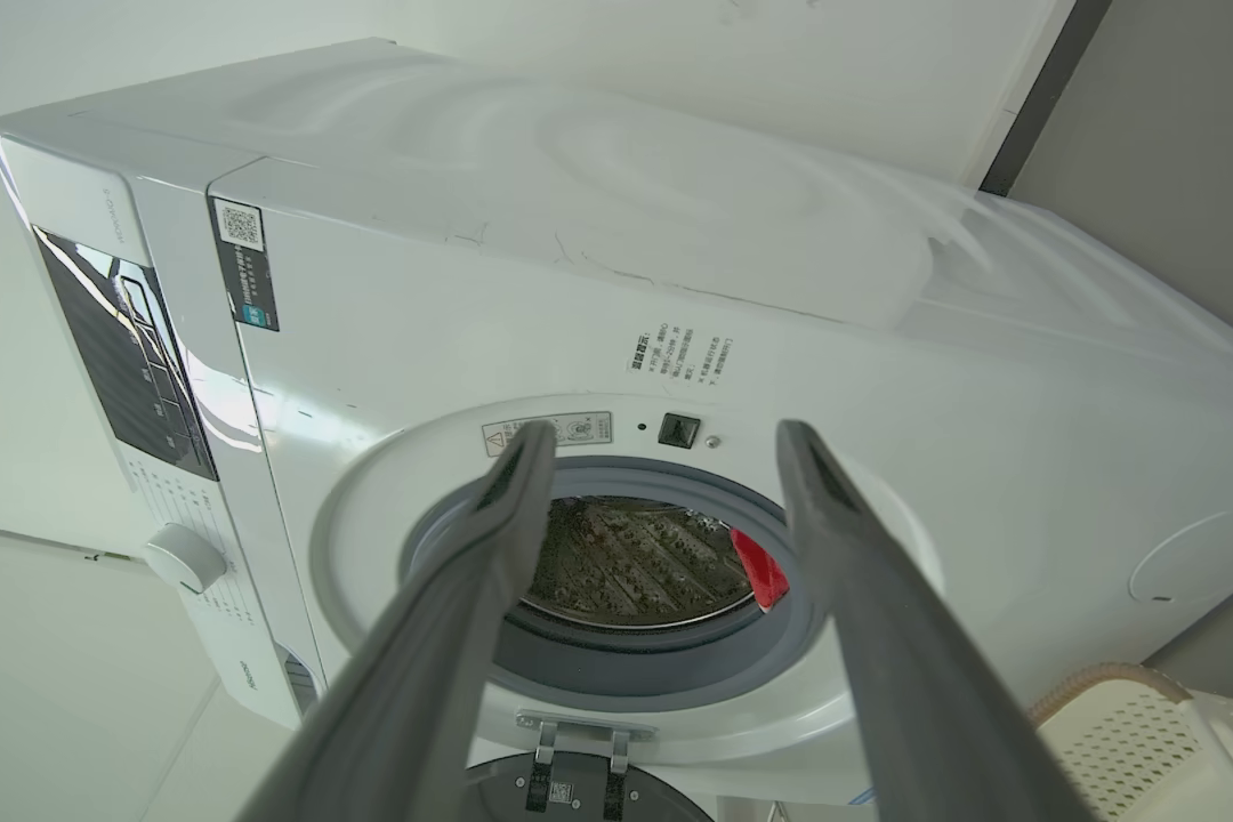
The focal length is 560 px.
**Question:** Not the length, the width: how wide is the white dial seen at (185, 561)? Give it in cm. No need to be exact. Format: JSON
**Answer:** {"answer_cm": 5}

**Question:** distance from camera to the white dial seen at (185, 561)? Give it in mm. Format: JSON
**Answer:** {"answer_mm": 398}

